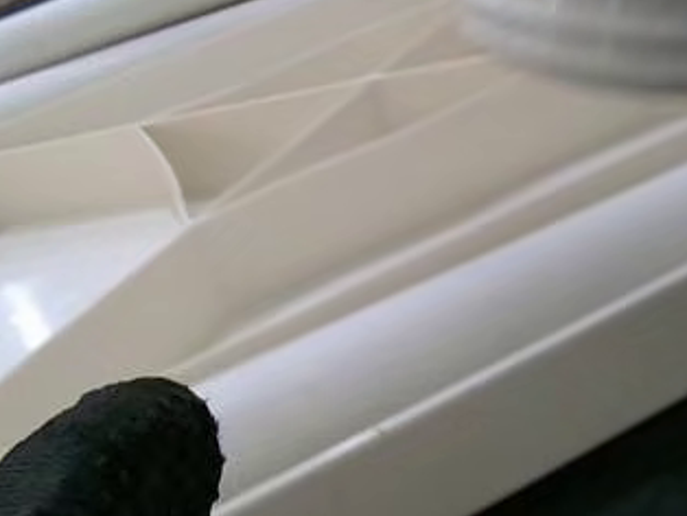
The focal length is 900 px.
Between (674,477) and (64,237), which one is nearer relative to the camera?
(674,477)

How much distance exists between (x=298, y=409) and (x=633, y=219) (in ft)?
0.250

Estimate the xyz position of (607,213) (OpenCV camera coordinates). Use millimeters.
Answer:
(54, -9, 178)

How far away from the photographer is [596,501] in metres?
0.165

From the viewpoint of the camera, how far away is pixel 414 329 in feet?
0.544

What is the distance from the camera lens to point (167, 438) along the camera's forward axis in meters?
0.088

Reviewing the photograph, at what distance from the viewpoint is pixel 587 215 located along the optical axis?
0.590ft

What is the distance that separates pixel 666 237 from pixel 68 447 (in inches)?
4.97

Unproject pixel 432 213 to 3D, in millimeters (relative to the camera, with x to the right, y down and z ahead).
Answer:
(28, -14, 272)

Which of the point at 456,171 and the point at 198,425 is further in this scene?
the point at 456,171

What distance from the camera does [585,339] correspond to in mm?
157

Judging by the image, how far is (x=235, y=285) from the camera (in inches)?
10.00

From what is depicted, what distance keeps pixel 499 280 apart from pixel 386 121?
0.476 feet

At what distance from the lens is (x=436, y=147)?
0.273m

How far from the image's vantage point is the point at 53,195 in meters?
0.360

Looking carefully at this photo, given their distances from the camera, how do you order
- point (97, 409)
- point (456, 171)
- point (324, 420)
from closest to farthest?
1. point (97, 409)
2. point (324, 420)
3. point (456, 171)

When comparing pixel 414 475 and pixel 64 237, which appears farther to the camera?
pixel 64 237

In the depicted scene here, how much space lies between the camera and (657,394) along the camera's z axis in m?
0.166

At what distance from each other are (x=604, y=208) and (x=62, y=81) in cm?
29.2

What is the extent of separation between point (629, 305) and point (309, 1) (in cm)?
29.3

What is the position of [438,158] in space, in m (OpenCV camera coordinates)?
(0.030, -0.030, 0.273)

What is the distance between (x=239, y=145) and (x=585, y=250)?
18.0cm

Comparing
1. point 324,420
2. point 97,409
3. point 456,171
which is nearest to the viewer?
point 97,409
